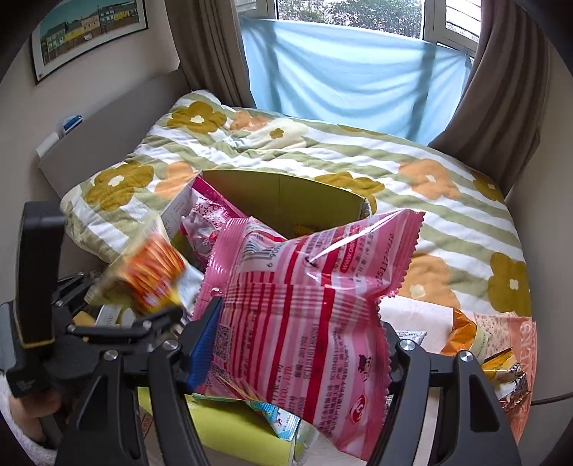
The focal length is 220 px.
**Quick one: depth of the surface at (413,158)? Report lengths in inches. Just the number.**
31.3

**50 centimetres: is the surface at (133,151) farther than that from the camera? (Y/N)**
Y.

